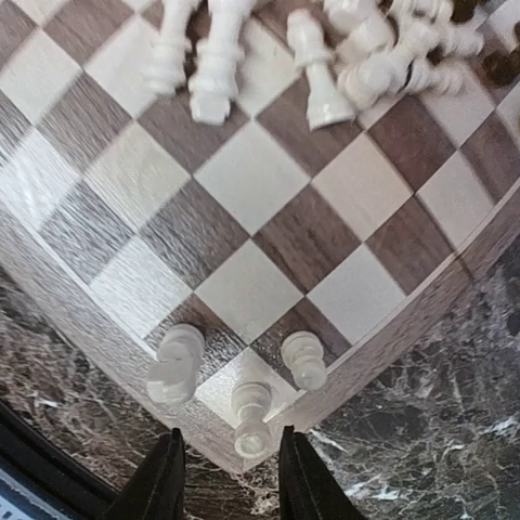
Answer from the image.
What distance is the white pawn at (171,381) from the camera at? Reply in plain English.
Answer:
Roughly 10.9 cm from the viewpoint.
Hey, how wide's the white pawn at (171,381)? Reply in plain English.
Answer:
Something like 1.4 cm.
The cream-white rook at (165,75) — depth? Reply in plain English.
Answer:
Close to 11.0 cm.
